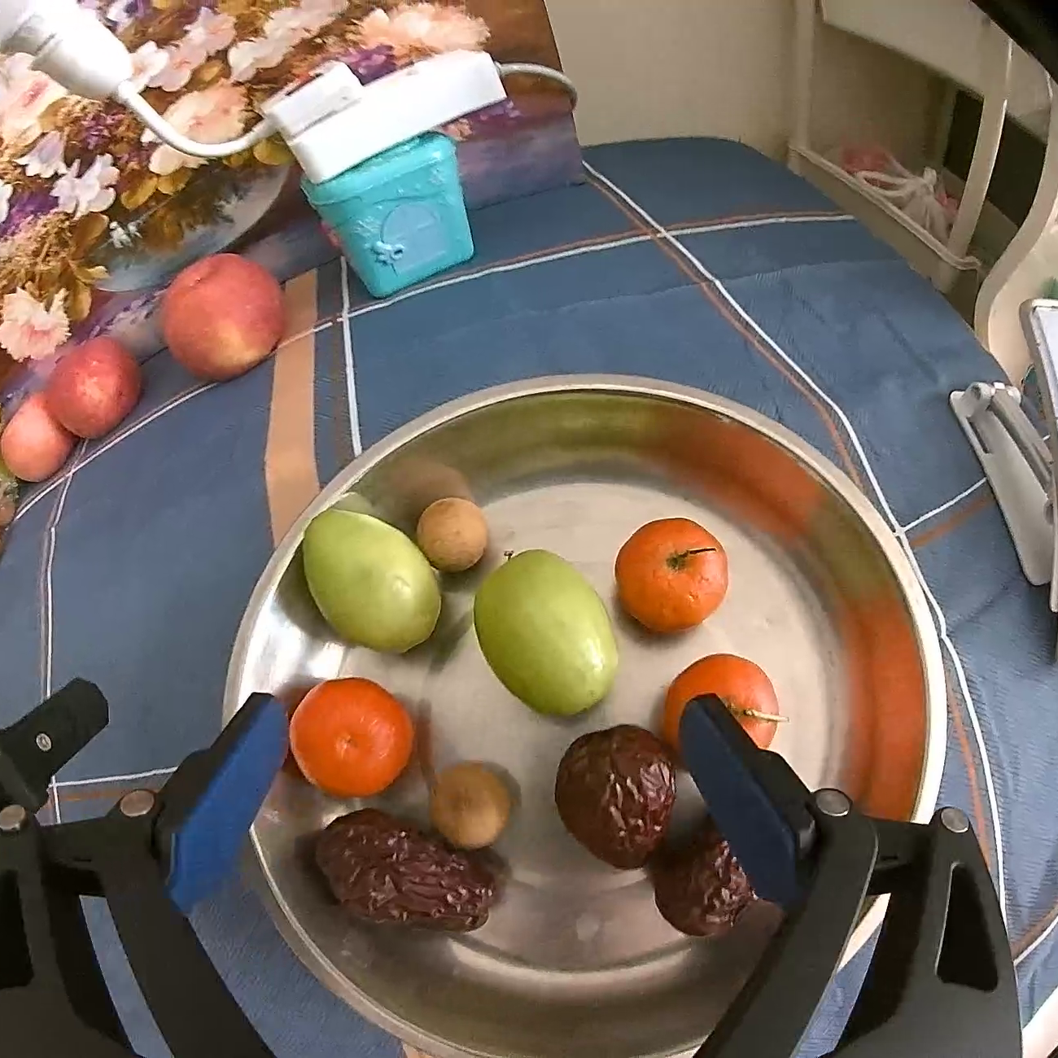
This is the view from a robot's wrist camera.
### I need the width of the green fruit located at (544, 630). Reply in plain English.
A grasp on the green fruit located at (544, 630) requires a jaw opening of about 0.037 metres.

### Work out how far the small brown round fruit located at (452, 526) is from the camera's viewpoint. Reply in plain English.
The camera is separated from the small brown round fruit located at (452, 526) by 0.170 metres.

### At what distance from the camera does the steel bowl located at (574, 964) appear? Reply in plain English.
The range from the camera to the steel bowl located at (574, 964) is 0.119 metres.

